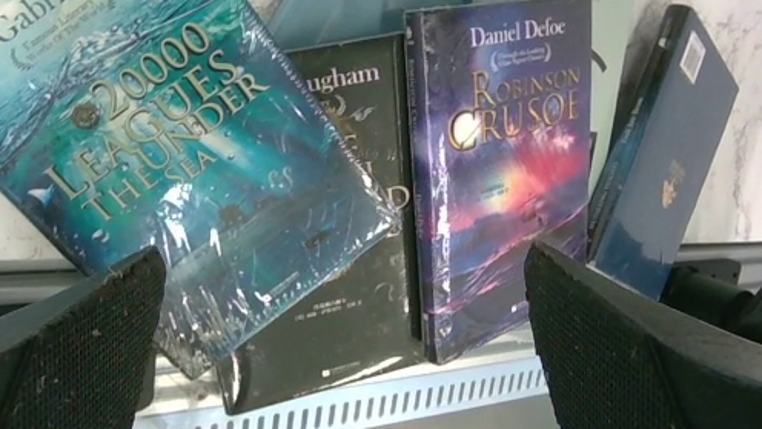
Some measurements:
If a tracker's offset is estimated x minus true x (rightward positive), and it put the estimate on the navy book at [498, 71] when the truth was the black book at [355, 331], is the offset negative or positive?
positive

Which direction should the navy book at [498, 71] be nudged, left or right, to bring it sideways toward the black book at [355, 331] in the picture?
left

If fog creeps into the image from the bottom edge, which of the navy book at [498, 71] or the black book at [355, 331] is swallowed first?
the black book

